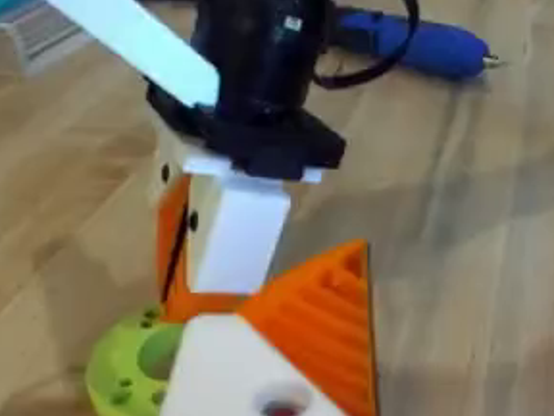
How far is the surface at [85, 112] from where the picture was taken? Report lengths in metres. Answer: 0.643m
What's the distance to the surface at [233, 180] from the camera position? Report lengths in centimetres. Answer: 31.0cm
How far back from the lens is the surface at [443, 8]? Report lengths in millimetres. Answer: 793mm
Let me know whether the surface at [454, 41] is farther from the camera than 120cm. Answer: No
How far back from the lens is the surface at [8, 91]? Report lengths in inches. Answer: 27.2in
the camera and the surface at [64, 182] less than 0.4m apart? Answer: No
